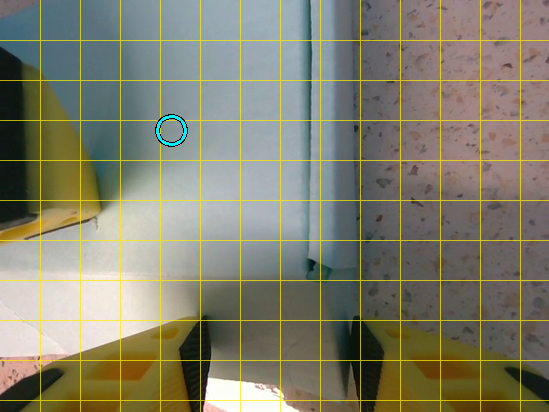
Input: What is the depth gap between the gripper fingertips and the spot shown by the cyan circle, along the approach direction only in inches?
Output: 1.1
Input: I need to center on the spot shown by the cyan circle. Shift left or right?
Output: left
